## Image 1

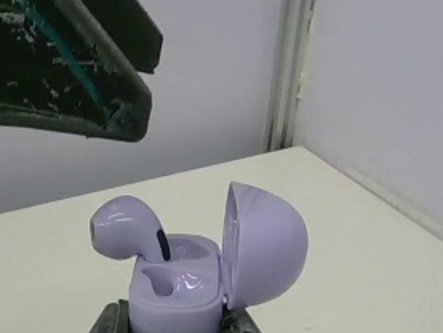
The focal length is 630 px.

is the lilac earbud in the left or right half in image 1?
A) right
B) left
B
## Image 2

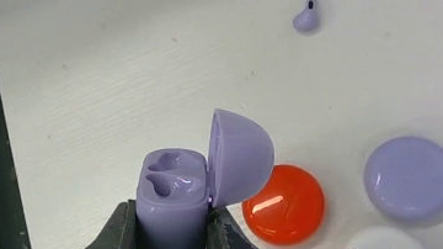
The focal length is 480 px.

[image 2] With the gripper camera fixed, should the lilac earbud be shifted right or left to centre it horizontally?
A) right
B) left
B
